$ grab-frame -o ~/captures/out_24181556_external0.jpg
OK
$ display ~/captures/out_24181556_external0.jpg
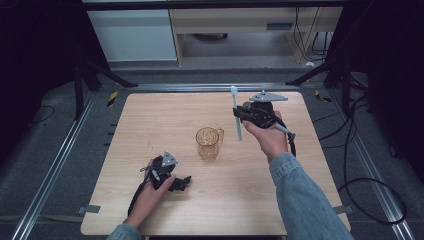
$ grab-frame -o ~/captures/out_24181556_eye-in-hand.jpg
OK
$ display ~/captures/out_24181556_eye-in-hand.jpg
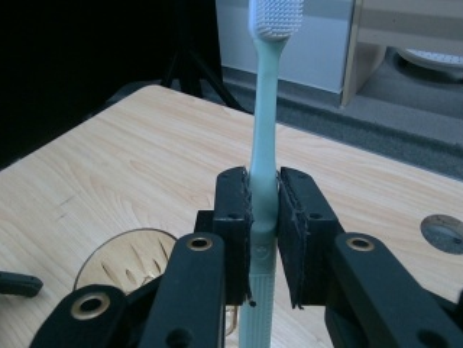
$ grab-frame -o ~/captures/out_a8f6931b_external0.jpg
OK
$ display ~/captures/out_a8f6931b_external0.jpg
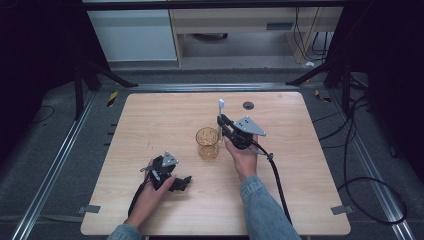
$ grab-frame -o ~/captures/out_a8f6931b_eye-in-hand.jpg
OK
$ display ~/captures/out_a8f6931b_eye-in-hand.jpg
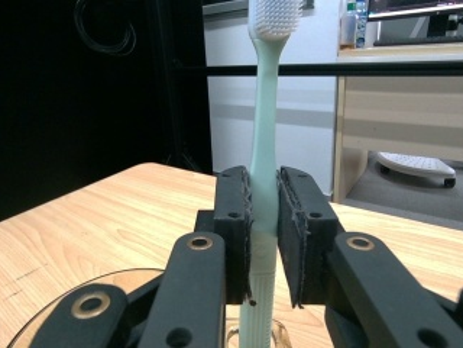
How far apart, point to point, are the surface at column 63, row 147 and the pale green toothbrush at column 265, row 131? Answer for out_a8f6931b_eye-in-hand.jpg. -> About 1.373 m.
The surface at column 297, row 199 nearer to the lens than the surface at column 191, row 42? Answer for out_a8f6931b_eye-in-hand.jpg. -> yes
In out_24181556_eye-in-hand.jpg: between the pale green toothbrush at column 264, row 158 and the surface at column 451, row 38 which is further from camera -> The surface at column 451, row 38 is further.
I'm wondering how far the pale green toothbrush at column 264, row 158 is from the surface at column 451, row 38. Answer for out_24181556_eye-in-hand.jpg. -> That's roughly 1.370 m.
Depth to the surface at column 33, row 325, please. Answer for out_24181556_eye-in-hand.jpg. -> The camera is 0.294 m from the surface at column 33, row 325.
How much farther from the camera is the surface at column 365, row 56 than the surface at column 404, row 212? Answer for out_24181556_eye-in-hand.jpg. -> That's about 1.150 m.
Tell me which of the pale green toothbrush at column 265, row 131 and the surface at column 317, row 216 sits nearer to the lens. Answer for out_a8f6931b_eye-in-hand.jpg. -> The surface at column 317, row 216 is closer.
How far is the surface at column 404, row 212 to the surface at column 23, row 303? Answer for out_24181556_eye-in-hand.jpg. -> It's about 0.405 m.
